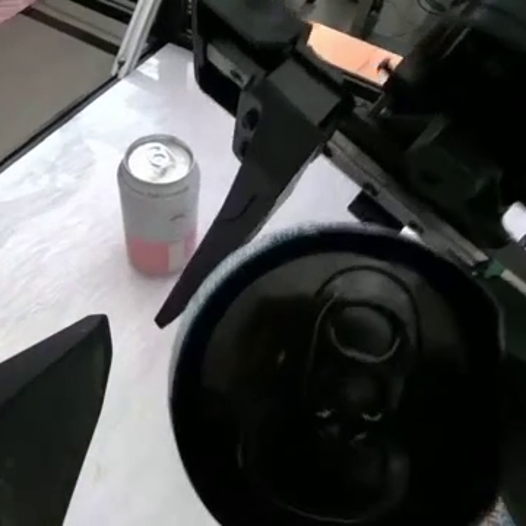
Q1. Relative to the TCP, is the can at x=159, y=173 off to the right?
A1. Nope.

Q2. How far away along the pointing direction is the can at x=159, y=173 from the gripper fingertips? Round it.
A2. 27 cm.

